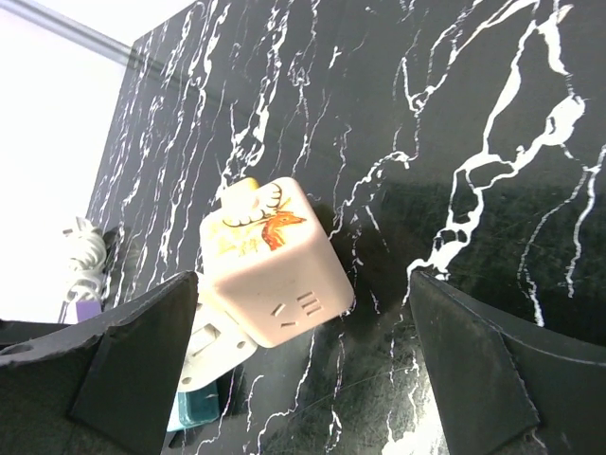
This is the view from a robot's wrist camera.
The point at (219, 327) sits 19 centimetres from the camera.
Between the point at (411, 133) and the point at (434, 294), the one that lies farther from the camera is the point at (411, 133).
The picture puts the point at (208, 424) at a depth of 28 centimetres.
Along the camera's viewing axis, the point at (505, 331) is 8 centimetres out.
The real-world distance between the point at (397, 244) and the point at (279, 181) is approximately 7 centimetres.
